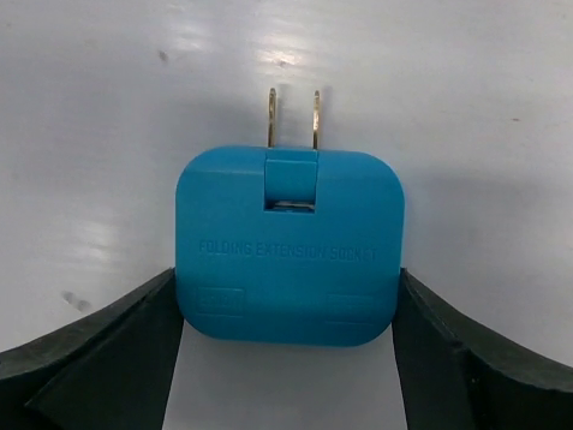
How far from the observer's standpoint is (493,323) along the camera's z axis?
0.148 m

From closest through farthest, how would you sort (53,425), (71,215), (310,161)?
(53,425), (310,161), (71,215)

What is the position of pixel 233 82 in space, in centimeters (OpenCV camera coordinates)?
(-1.6, -4.0, 14.3)

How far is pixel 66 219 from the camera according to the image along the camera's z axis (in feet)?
0.500

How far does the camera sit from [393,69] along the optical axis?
0.139 meters

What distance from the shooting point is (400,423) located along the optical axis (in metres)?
0.155

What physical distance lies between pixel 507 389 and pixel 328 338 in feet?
0.241

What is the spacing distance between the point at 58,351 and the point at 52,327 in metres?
0.082

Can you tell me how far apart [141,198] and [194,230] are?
0.028 m

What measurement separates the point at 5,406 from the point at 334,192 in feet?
0.291

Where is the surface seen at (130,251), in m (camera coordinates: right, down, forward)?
(-0.050, 0.012, 0.153)

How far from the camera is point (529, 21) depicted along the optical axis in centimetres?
13.4

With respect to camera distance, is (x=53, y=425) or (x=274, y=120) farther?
(x=274, y=120)

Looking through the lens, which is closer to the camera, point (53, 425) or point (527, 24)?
point (53, 425)

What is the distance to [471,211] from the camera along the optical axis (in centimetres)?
14.3

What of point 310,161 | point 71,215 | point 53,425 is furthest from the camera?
point 71,215

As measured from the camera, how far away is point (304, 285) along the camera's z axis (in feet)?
0.428

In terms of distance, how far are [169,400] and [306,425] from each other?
0.155ft

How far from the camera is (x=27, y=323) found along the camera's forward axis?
0.159 meters

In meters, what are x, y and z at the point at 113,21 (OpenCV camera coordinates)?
(-0.051, -0.058, 0.142)

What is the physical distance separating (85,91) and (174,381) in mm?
97

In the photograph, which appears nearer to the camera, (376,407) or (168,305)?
(168,305)

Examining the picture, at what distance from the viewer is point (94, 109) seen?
0.482 ft
